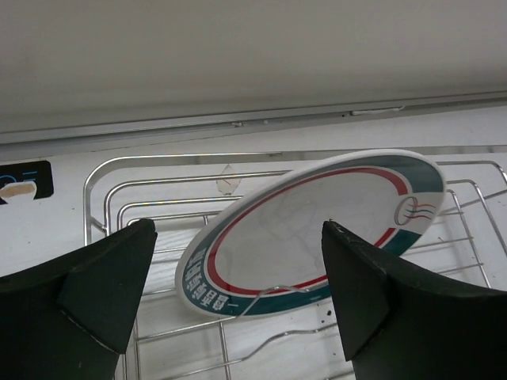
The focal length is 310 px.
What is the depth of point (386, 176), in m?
0.172
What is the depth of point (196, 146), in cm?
32.2
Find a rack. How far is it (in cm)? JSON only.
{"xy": [456, 213], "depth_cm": 38.8}
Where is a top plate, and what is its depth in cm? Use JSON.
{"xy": [259, 245], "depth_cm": 20.0}
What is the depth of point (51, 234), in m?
0.253
